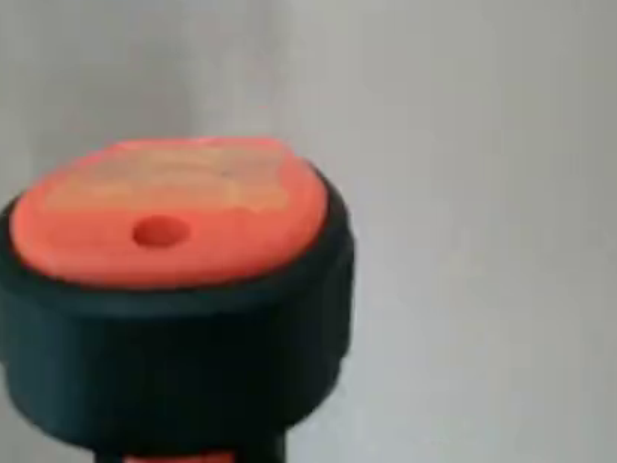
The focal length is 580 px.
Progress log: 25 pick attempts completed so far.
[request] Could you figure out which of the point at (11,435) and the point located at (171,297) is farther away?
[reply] the point at (11,435)
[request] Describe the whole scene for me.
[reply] A rounded object with a dark body and an orange-red top sits at the left of the view, partly cut off at the edge. Its top has a small round hole and a faded tan patch. The background is a plain, blurry grey surface.
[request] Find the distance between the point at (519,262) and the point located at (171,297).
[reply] approx. 25.1cm
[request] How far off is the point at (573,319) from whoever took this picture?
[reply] approx. 30.7cm
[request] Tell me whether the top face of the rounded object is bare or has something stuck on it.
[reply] It has a faded, see-through-looking patch stuck on part of it.
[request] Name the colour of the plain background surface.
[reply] Light grey
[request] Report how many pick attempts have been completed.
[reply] 25 pick attempts
